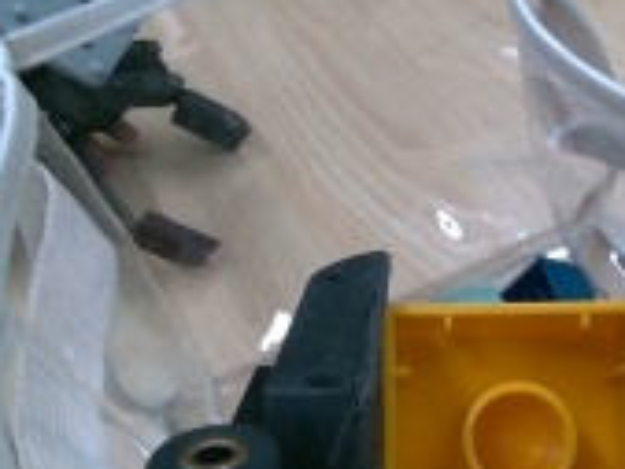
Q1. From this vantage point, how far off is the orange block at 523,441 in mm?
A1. 90

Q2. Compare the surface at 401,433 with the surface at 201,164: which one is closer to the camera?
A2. surface at 401,433

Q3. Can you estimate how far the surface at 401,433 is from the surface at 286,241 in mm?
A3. 338

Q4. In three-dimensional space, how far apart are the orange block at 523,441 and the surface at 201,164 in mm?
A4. 401

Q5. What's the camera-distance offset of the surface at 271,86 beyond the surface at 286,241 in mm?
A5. 74

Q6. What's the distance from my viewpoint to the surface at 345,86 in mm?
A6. 491

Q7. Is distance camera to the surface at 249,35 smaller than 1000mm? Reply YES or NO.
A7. YES

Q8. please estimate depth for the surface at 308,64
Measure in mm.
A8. 509

